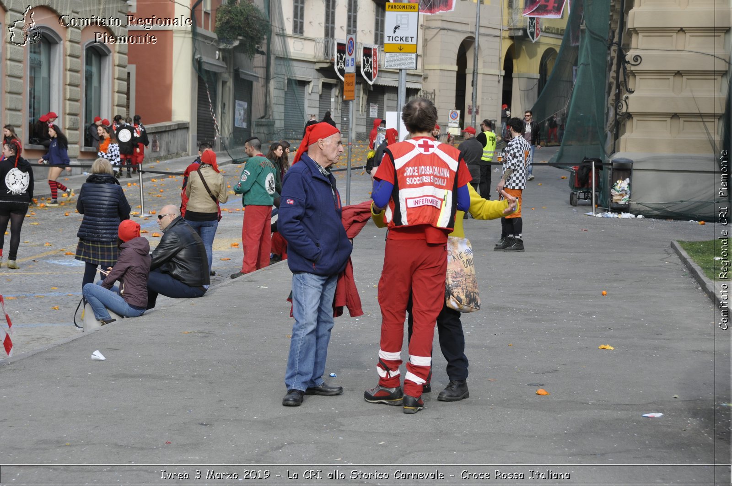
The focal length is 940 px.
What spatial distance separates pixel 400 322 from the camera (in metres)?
5.65

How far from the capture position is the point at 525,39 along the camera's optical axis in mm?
55125

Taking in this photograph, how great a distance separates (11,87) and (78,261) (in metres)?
10.7

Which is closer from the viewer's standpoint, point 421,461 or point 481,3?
point 421,461

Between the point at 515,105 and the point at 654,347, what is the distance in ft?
164

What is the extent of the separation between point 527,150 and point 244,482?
976 cm

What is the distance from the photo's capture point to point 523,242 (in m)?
14.2

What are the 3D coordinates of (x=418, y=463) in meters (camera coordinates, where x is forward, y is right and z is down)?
(4.66, 0.26, 1.10)

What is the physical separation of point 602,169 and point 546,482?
14.7 metres

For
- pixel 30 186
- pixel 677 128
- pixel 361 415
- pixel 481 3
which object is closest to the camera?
pixel 361 415

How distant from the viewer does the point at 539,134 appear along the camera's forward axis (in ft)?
88.2

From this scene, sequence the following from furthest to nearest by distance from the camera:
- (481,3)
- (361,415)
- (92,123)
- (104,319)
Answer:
(481,3) → (92,123) → (104,319) → (361,415)

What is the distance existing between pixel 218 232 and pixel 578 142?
8104mm

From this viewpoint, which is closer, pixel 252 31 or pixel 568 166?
pixel 568 166

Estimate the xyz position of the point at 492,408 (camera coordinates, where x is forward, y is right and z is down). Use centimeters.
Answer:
(574, 77, 101)

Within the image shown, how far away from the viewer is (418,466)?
462 cm

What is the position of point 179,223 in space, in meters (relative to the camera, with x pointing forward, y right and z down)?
(9.61, -1.92, -0.20)

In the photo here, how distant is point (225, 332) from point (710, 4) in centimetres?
1261

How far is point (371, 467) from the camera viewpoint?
4.61 metres

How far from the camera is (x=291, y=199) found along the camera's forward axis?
568cm

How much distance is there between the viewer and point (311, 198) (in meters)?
5.75

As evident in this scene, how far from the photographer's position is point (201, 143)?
12508 mm

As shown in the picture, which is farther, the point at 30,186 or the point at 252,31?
the point at 252,31
